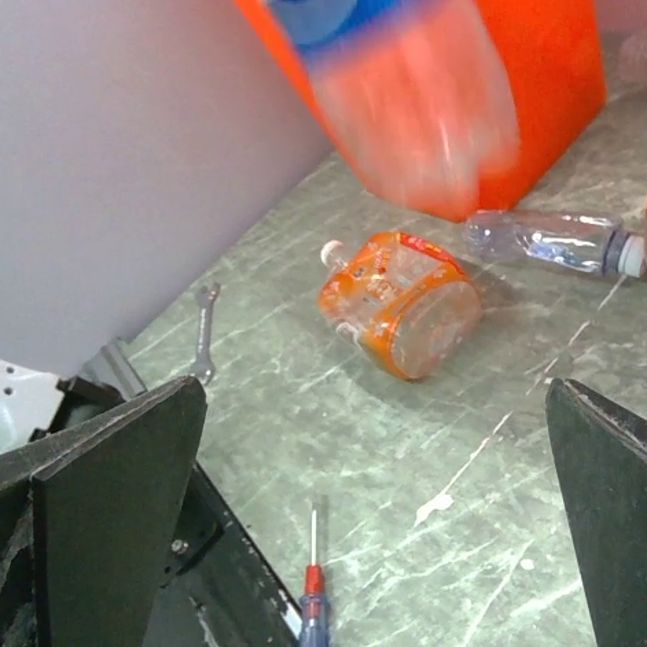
Sweeping sideways from the photo's centre, which direction gets you to the white cap at (632, 260) before you hit the edge, right or left? Right
If the image were rotated 180 degrees, which side of the bottle at (397, 297) would the white cap at (632, 260) be on, right or left? Left
